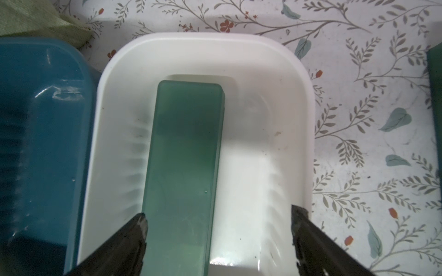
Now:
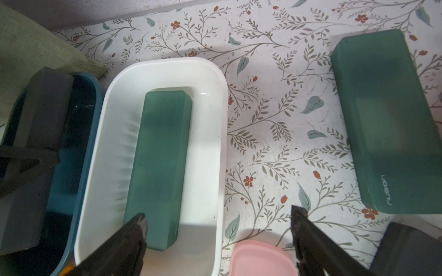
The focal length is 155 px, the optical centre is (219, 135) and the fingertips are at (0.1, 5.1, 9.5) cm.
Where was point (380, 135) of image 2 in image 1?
out of view
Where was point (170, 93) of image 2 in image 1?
[199, 85]
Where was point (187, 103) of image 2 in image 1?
[222, 103]
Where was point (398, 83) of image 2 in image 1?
out of view
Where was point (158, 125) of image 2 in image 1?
[178, 132]
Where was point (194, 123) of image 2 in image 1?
[228, 129]
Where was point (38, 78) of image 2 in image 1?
out of view
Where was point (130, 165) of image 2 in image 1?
[140, 185]
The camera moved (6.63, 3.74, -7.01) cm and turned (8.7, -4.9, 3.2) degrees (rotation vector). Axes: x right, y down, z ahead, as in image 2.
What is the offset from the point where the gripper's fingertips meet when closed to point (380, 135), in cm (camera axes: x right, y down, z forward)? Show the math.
Match in image 1: out of view, so can't triangulate
Depth ≈ 17.6 cm
Right of the camera ≈ 18.5 cm
Down from the camera ≈ 0.1 cm
Offset = (right, down, depth) - fingertips = (18.5, 0.1, 17.6) - (0.1, 5.1, 9.5) = (18.4, -5.0, 8.1) cm
Between the fingers? no
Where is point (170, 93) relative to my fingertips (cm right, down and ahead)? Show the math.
Match in image 1: (199, 85)
Lens distortion: small
Without the rotation = (199, 85) rotated by (-8.7, 4.9, -3.2) degrees = (211, 111)
Shift in x = 211 - 170 = 41 px
Pixels from centre = 211 - 219 = -8 px
Depth = (focal length * move right - pixels from centre * move ahead) / shift = (155 * 6.63 - (-8) * (-7.01)) / 41 = (1027.65 - 56.08) / 41 = 971.57 / 41 = 23.7 cm
Right of the camera ≈ -7.5 cm
Down from the camera ≈ -6.1 cm
Offset = (right, down, depth) - fingertips = (-7.5, -6.1, 23.7) - (0.1, 5.1, 9.5) = (-7.6, -11.2, 14.2) cm
Between the fingers? no
